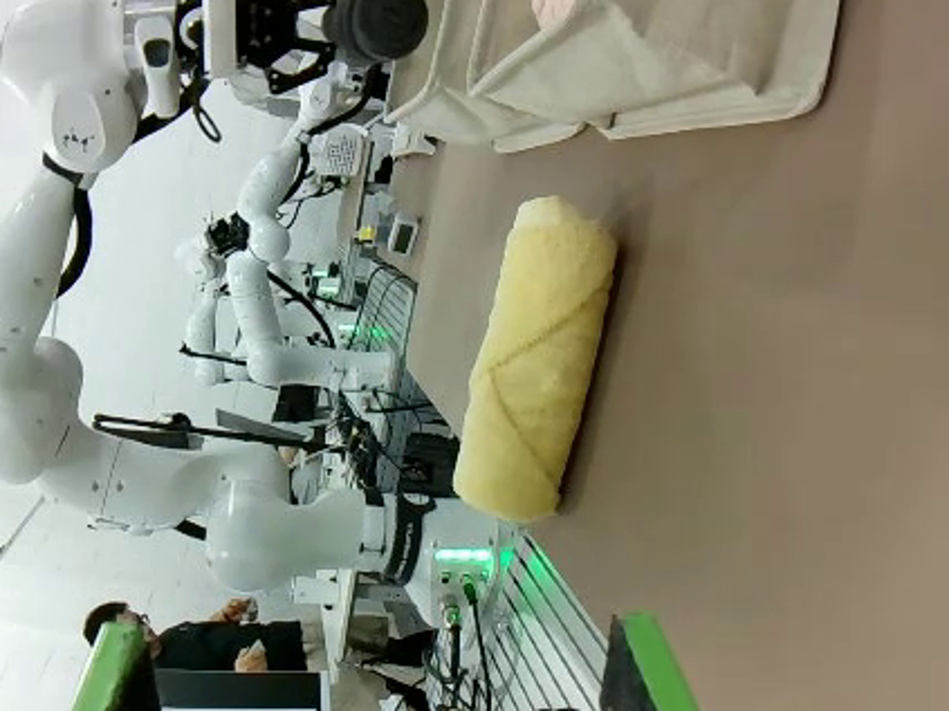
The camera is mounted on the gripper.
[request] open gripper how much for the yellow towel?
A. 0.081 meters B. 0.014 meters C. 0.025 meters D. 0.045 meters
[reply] A
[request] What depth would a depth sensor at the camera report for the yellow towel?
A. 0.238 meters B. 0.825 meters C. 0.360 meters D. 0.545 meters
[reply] D
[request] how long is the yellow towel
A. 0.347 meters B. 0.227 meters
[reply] B
